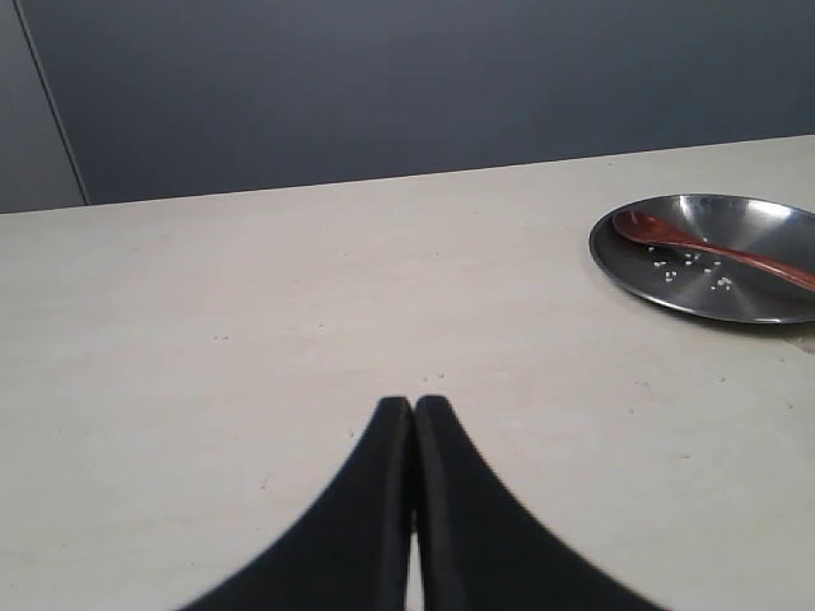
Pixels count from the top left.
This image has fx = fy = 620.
[request] Is it a move to the right to line the TCP up with the plate located at column 751, row 290? (yes/no)
[reply] yes
[request] How far ahead along the tool axis is the plate located at column 751, row 290 from the TCP in inches?
[reply] around 13.2 inches
